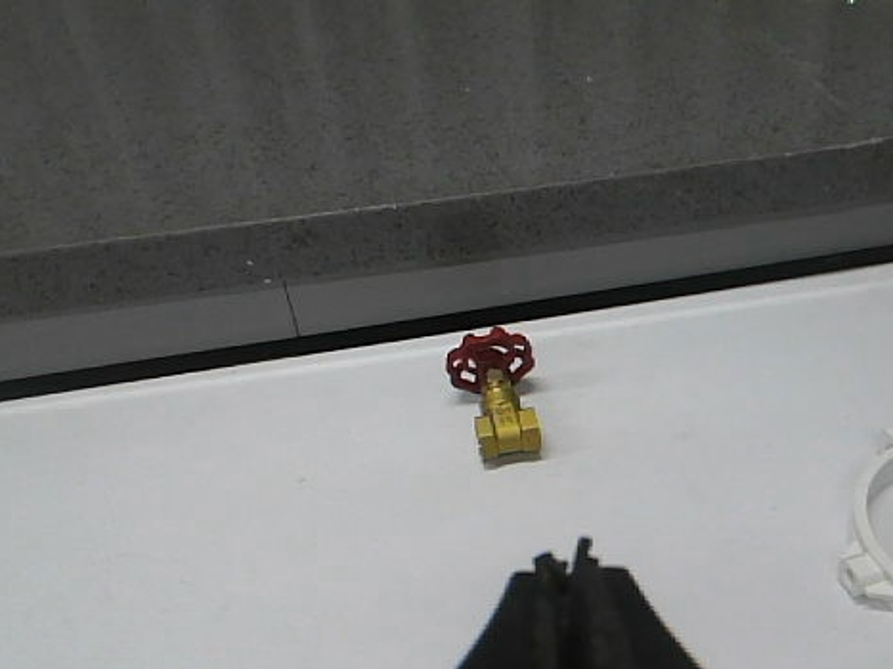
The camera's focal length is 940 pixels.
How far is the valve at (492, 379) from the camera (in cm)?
55.2
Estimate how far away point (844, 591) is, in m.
0.443
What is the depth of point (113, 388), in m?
0.585
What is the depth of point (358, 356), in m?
0.602
